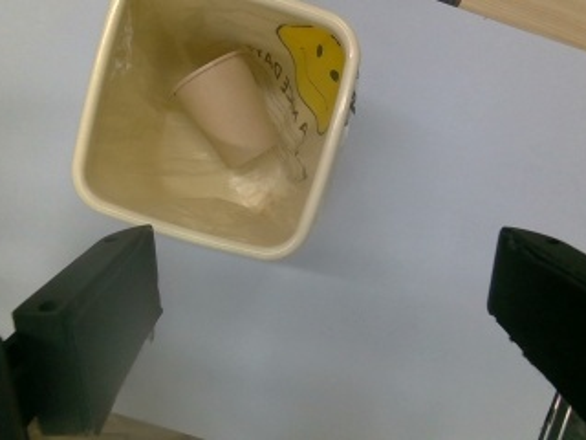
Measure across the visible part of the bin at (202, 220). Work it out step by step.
True span: about 16.0 cm
Edges: (89, 82), (338, 145)
Apparent span = sqrt((338 - 89)^2 + (145 - 82)^2) = 257 px
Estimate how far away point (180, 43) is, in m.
0.34
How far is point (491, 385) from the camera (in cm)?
41.4
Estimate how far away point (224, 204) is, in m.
0.33
